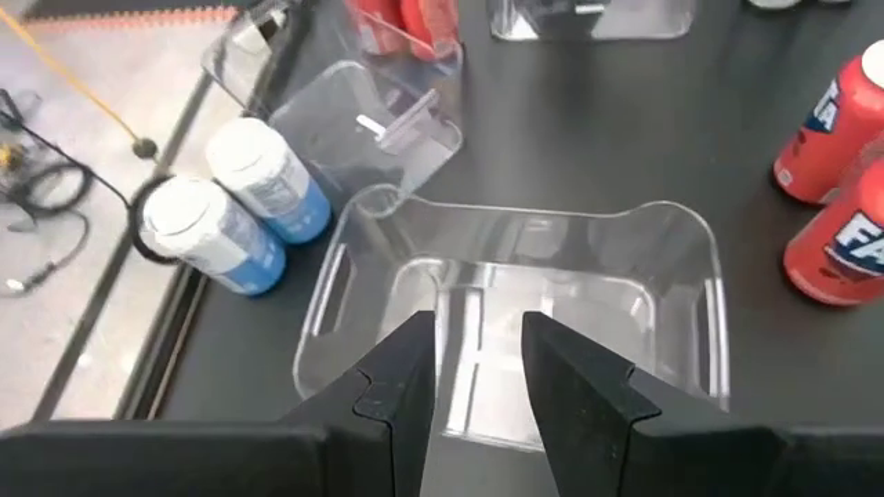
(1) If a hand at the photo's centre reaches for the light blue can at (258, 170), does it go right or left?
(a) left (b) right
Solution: (a) left
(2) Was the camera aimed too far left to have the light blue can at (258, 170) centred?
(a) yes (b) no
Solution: (b) no
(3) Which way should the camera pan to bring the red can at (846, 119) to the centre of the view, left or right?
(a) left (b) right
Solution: (b) right
